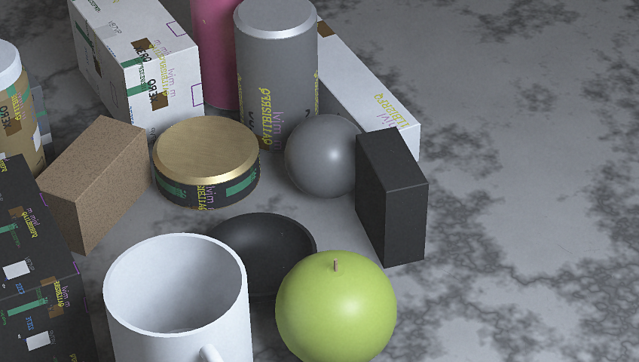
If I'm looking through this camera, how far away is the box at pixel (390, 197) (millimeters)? 849 millimeters
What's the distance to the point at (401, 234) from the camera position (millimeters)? 877 millimeters
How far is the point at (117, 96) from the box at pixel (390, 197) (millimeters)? 278 millimeters
